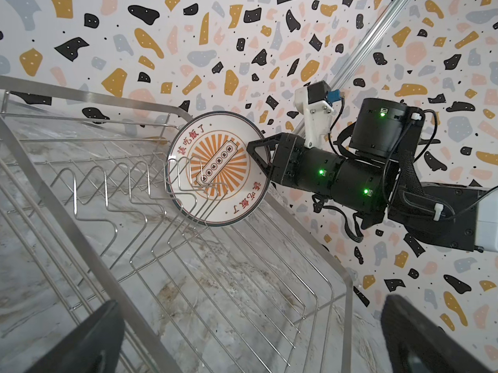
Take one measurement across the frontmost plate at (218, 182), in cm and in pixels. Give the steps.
Actual size ≈ 17.9 cm
Edge pixels: (209, 112), (221, 225)
Apparent size = sqrt((221 - 209)^2 + (225 - 112)^2) = 114 px
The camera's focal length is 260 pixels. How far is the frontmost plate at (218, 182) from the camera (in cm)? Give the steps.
Depth = focal length * actual size / apparent size = 260 * 17.9 / 114 = 40.8 cm
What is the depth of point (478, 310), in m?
0.58
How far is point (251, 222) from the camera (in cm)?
57.9
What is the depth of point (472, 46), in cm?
67.2
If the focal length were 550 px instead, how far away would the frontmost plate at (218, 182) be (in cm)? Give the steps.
Depth = focal length * actual size / apparent size = 550 * 17.9 / 114 = 86.4 cm
